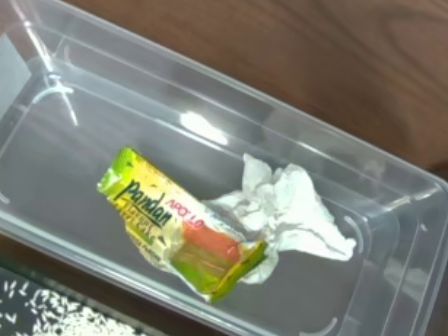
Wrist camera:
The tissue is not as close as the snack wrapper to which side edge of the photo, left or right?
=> Left.
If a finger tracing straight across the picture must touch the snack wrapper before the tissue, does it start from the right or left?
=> Left.
